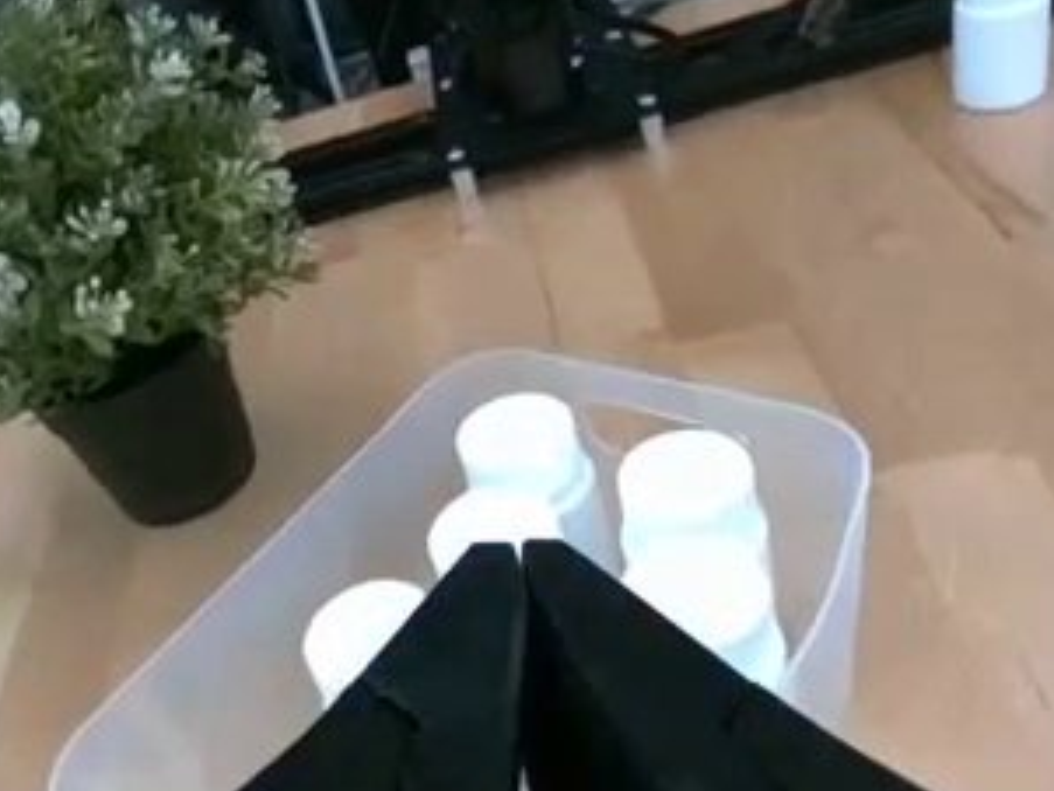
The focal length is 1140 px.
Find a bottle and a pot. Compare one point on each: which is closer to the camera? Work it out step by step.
Bottle: at (1003, 15), depth ≈ 51.3 cm
Pot: at (152, 428), depth ≈ 43.7 cm
Compare the depths: 43.7 < 51.3
Closer to the camera: pot
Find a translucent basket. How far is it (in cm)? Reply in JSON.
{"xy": [215, 705], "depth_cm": 32.0}
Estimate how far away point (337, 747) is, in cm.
6.6
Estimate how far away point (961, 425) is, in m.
0.388
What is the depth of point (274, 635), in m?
0.334
